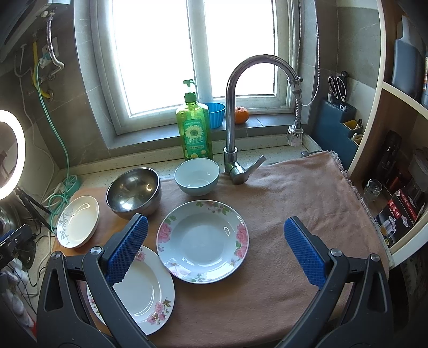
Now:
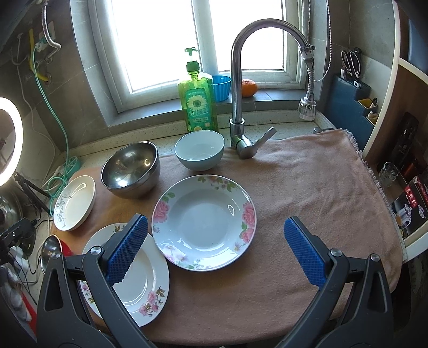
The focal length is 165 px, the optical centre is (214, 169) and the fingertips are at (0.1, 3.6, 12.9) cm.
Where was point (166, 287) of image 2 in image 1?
[171, 299]
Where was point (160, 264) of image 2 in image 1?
[166, 279]
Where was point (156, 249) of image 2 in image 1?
[161, 265]
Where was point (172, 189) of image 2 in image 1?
[173, 212]
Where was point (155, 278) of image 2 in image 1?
[161, 291]
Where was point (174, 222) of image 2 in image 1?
[176, 242]
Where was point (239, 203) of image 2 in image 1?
[233, 224]
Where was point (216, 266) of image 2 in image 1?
[215, 279]
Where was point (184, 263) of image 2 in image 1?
[187, 277]
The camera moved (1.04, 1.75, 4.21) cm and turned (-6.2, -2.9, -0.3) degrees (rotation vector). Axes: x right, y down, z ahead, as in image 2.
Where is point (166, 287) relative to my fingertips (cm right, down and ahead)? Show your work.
In image 1: (171, 299)
Lens distortion: too large to triangulate
Depth ≈ 19.2 cm
Right of the camera ≈ -7.3 cm
Down from the camera ≈ 17.8 cm
From the fingertips = (right, down, depth) - fingertips = (-7.3, 17.8, 19.2) - (0.1, 3.6, 12.9) = (-7.4, 14.2, 6.3) cm
Would the fingertips close on that exact spot? no
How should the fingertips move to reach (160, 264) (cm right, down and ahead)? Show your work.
In image 1: (166, 279)
Lens distortion: too large to triangulate
Depth ≈ 21.8 cm
Right of the camera ≈ -8.5 cm
Down from the camera ≈ 15.0 cm
From the fingertips = (right, down, depth) - fingertips = (-8.5, 15.0, 21.8) - (0.1, 3.6, 12.9) = (-8.6, 11.4, 8.9) cm
Would the fingertips close on that exact spot? no
